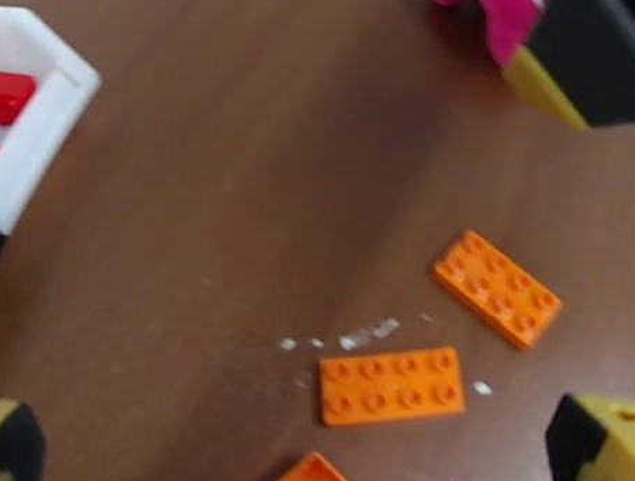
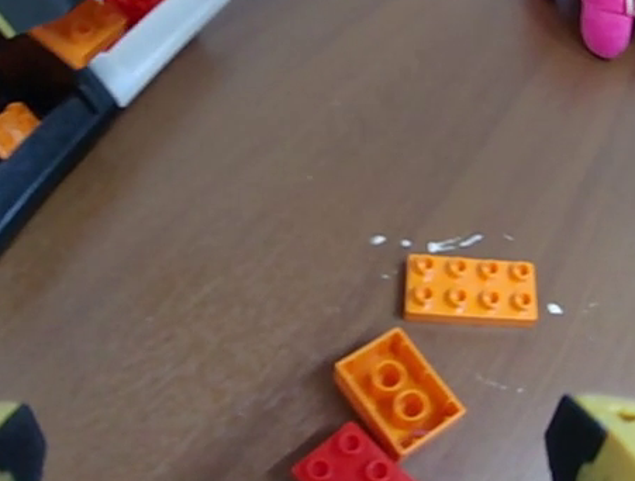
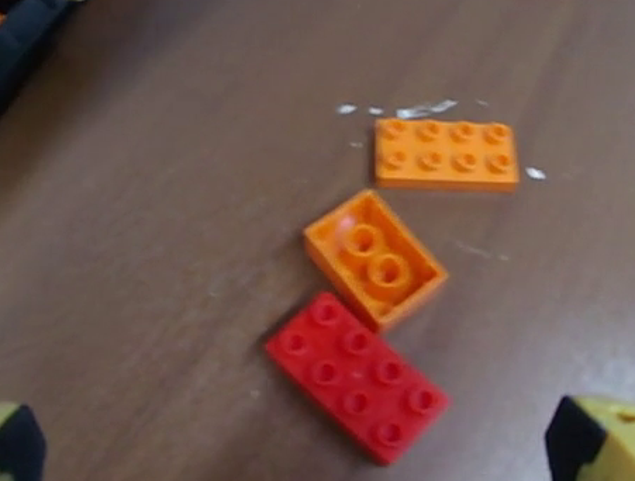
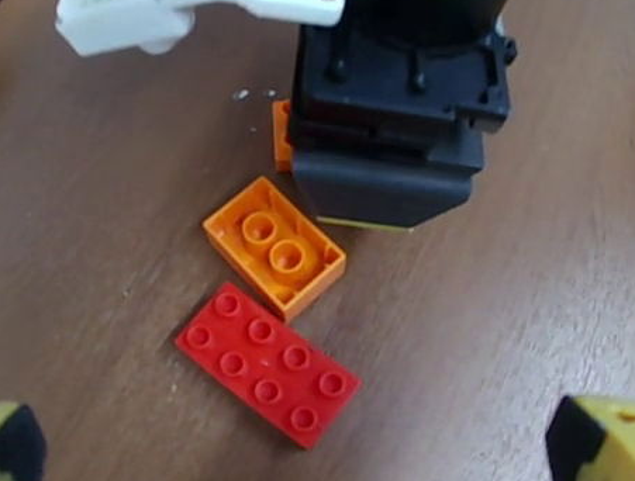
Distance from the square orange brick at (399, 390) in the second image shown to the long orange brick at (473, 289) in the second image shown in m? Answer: 0.066 m
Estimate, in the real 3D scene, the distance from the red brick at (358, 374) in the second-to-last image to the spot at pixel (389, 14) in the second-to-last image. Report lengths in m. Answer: 0.204 m
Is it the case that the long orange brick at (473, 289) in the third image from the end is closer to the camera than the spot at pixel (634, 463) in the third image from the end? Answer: no
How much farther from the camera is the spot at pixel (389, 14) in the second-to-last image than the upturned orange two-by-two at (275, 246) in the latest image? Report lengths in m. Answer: 0.086 m
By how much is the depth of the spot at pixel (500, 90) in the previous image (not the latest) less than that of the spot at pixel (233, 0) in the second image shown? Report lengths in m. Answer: 0.128 m
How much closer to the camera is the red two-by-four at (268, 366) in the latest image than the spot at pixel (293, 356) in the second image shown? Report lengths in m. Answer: 0.052 m
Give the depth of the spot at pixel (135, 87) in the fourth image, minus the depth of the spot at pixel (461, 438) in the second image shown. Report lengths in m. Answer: 0.039 m
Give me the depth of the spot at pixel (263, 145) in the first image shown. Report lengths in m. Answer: 0.347 m
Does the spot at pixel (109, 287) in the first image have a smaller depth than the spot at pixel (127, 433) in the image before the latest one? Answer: no
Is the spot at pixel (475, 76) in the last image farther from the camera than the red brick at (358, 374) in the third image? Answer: no
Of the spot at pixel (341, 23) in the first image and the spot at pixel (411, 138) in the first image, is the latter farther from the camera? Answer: no
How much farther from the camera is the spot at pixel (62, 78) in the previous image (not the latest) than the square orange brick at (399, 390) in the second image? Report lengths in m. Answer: 0.057 m
